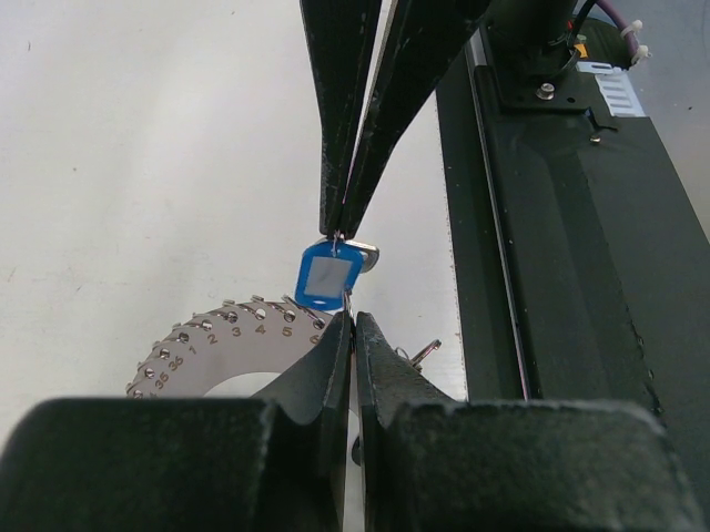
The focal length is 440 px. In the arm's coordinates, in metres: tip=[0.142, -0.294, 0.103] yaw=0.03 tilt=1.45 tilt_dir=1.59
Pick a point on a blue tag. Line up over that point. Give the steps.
Blue tag: pixel (331, 268)
Spot straight below the gripper: (348, 397)
Offset right in the image ≈ -0.008 m
Offset up in the image ≈ 0.015 m
Image right, in the arm's axes = (cos(yaw), sin(yaw)) = (cos(0.03), sin(0.03)) = (1.000, 0.030)
Image up, in the arm's axes = (-sin(yaw), cos(yaw)) = (-0.030, 1.000)
Move = offset right × image right + offset up × image up = -0.008 × (1.000, 0.030) + 0.015 × (-0.030, 1.000) = (-0.008, 0.015) m
Target = tip + move = (0.142, -0.294) + (-0.008, 0.015) = (0.134, -0.279) m
Length of the move = √((-0.008)² + 0.015²) = 0.017 m
Lined up already (within 0.02 m)? 0.017 < 0.02, so yes
